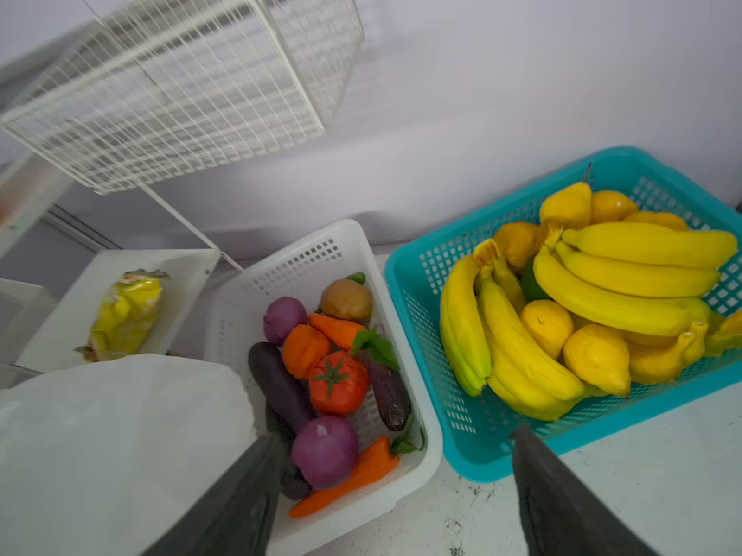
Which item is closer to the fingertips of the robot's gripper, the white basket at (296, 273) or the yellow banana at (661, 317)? the yellow banana
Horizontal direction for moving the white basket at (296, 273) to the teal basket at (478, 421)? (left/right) right
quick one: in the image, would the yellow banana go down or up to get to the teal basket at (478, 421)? down
